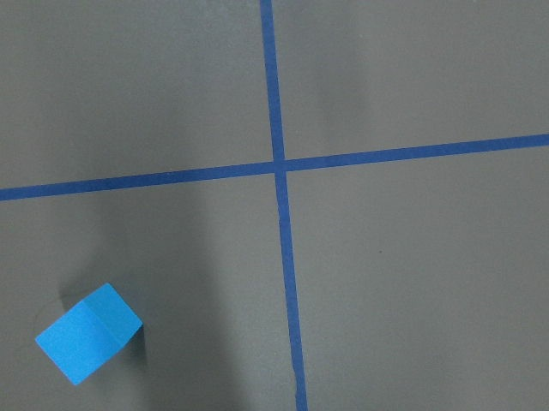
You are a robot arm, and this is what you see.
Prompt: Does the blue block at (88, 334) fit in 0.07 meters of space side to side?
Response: Yes.

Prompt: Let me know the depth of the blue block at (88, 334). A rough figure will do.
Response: 12 inches.

